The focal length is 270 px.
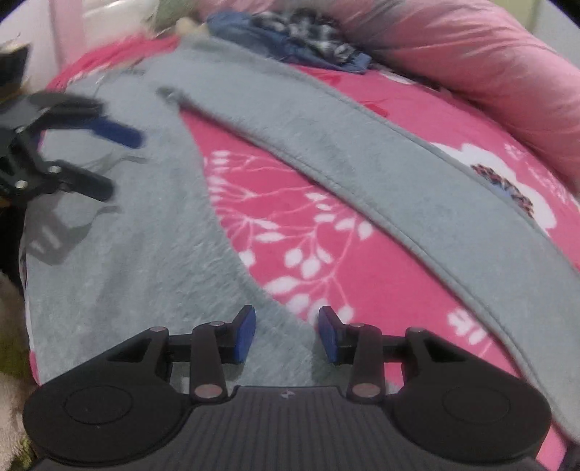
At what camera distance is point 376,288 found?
17.5cm

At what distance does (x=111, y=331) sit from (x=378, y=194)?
0.757 feet

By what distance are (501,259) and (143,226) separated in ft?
1.026

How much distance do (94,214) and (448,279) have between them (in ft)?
0.940

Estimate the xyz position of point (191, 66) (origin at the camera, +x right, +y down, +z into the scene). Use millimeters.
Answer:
(-178, -335, 395)

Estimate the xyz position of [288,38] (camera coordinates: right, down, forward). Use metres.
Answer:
(0.002, -0.458, 0.464)

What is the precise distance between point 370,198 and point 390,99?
1.031 ft

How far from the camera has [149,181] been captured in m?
0.200

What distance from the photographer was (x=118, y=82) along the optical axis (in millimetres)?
343

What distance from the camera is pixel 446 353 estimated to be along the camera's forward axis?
72mm

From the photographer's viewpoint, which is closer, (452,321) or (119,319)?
(119,319)

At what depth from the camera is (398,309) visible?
0.546ft

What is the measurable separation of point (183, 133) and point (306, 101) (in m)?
0.183

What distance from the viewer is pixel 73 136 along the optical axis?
0.840 ft

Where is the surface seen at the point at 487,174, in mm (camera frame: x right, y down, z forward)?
(285, -104, 300)

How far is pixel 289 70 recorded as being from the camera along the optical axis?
1.305 feet

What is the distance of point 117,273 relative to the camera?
0.495 ft

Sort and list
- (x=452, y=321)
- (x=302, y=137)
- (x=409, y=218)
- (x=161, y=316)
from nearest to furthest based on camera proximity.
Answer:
1. (x=161, y=316)
2. (x=452, y=321)
3. (x=409, y=218)
4. (x=302, y=137)

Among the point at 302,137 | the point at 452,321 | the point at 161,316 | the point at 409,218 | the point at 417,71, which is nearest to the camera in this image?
the point at 161,316

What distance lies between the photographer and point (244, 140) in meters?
0.271

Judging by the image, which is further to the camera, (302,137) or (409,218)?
(302,137)

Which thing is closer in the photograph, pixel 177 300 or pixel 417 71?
pixel 177 300

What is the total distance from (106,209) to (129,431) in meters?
0.197
